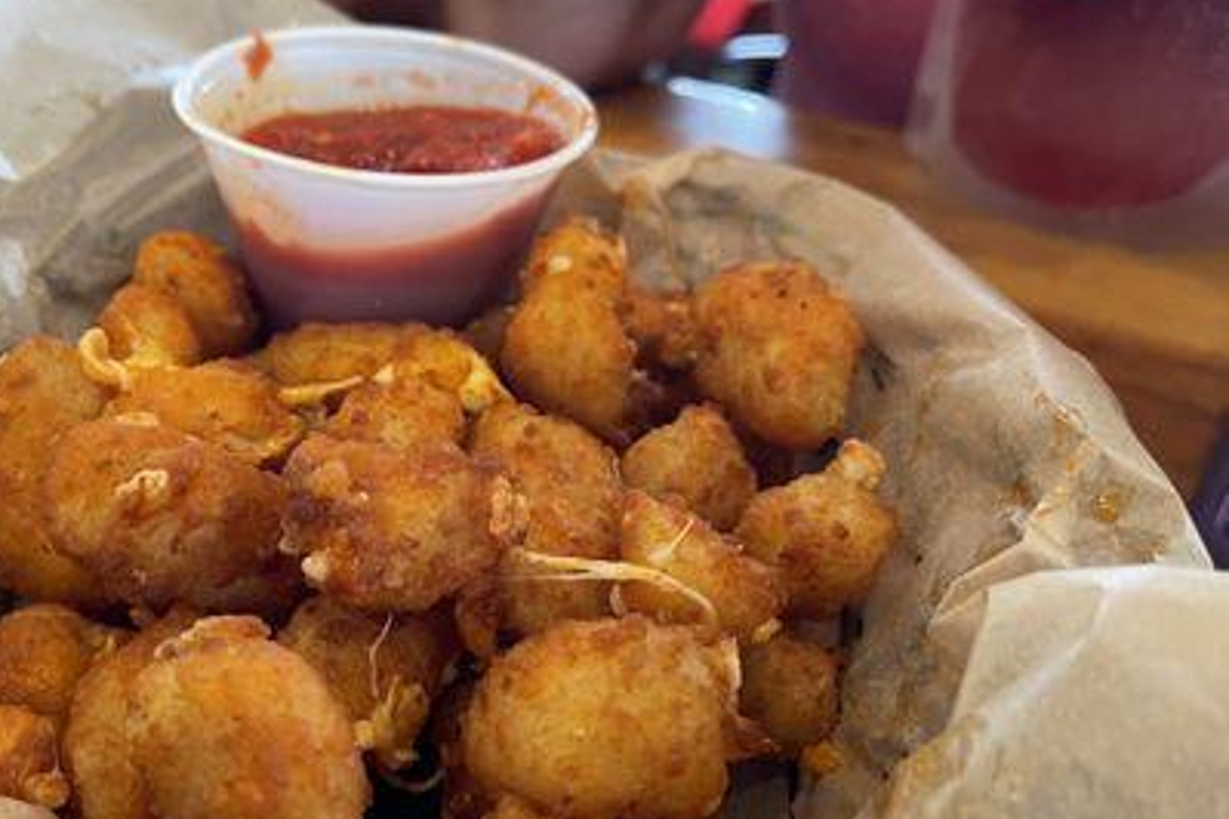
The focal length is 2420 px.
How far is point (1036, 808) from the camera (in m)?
0.27
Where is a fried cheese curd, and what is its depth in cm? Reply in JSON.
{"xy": [251, 765], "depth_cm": 28.4}
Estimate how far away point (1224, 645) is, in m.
0.27
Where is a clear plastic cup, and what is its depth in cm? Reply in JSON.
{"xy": [361, 207], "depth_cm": 35.4}
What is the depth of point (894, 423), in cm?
34.8
